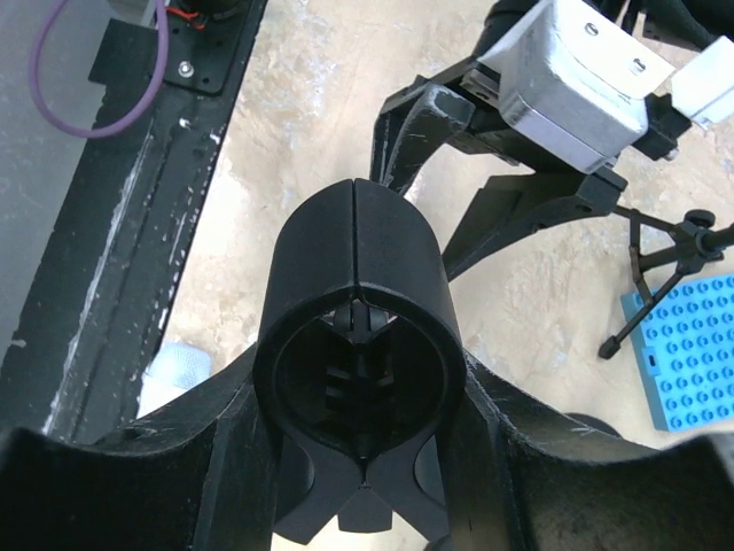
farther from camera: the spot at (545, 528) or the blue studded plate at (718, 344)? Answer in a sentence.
Ranking the spot at (545, 528) and the blue studded plate at (718, 344) by depth, the farther comes out as the blue studded plate at (718, 344).

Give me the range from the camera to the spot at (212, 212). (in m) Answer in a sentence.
From the viewpoint of this photo, the spot at (212, 212) is 0.443 m away.

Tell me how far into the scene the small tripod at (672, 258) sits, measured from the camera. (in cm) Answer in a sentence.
The small tripod at (672, 258) is at a depth of 42.1 cm.

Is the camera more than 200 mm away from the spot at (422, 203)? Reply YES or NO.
YES.

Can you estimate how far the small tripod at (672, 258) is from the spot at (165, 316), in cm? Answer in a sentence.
Taking depth into account, the spot at (165, 316) and the small tripod at (672, 258) are 43.3 cm apart.

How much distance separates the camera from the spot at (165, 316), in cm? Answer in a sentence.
In this image, the depth of the spot at (165, 316) is roughly 42.0 cm.

